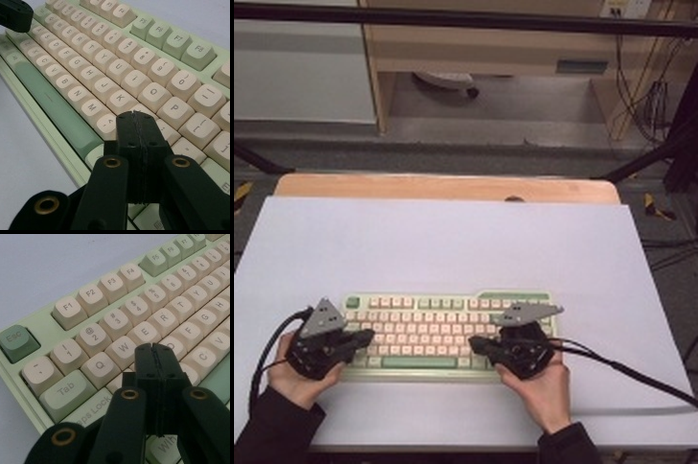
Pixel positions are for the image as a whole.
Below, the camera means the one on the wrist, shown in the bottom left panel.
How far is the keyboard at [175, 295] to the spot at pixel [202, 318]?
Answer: 29 mm
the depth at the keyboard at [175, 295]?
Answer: 158 mm
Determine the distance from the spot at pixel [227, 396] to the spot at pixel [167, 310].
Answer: 69 mm
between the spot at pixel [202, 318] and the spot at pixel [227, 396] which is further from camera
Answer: The spot at pixel [202, 318]
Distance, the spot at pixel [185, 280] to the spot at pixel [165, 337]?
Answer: 57 mm
